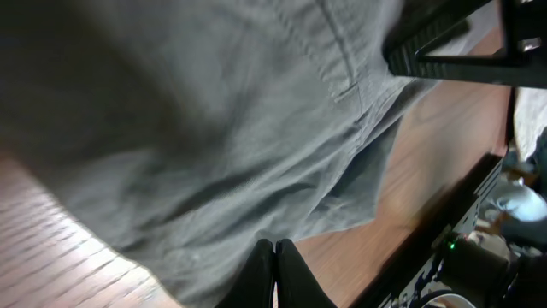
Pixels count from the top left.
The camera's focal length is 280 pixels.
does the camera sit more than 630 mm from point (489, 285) no
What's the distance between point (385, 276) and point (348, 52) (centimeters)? 28.8 cm
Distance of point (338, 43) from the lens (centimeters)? About 13.7 cm.
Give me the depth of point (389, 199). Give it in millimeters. About 283 mm.
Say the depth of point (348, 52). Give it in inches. Roughly 5.6 in.
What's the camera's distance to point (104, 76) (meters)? The camera is 0.097 m from point (104, 76).
